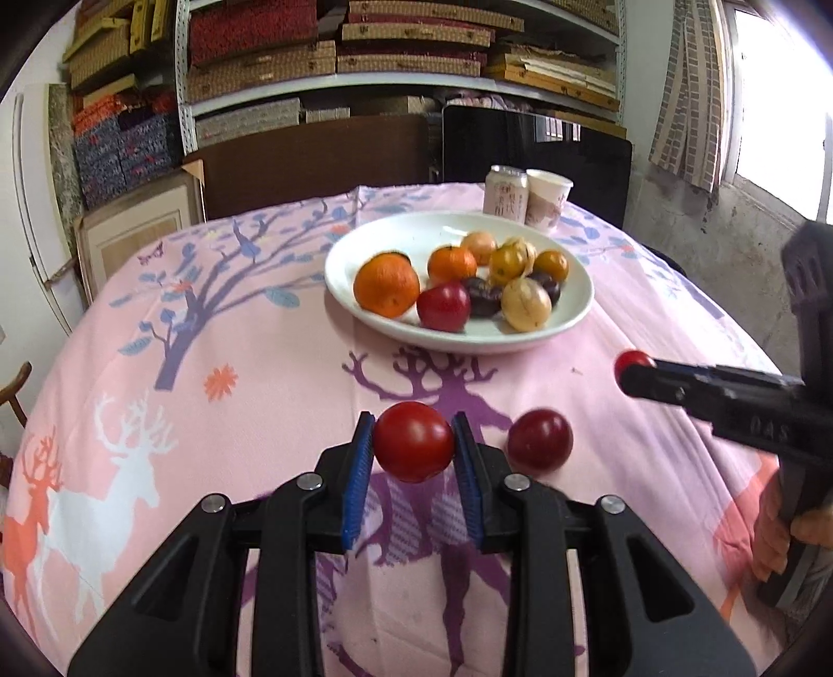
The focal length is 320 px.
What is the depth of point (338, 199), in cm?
51.0
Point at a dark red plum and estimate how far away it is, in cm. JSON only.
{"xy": [540, 440], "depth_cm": 15.1}
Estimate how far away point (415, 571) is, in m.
0.128
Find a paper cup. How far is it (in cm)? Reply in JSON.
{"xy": [547, 198], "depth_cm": 39.9}
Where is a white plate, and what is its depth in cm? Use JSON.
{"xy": [365, 245], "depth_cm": 33.7}
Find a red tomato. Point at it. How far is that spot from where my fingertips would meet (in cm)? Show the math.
Where the fingertips would meet: pixel (411, 426), depth: about 13.1 cm
Red tomato: pixel (413, 441), depth: about 10.4 cm
Ahead = object depth - fingertip depth = 10.4 - 13.1 = -2.7 cm
Right of the fingertips: about 0.1 cm
Down from the fingertips: about -0.2 cm
Total distance = sqrt(ahead^2 + right^2 + down^2) = sqrt((-2.7)^2 + 0.1^2 + (-0.2)^2) = 2.7 cm
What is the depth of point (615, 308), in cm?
29.0
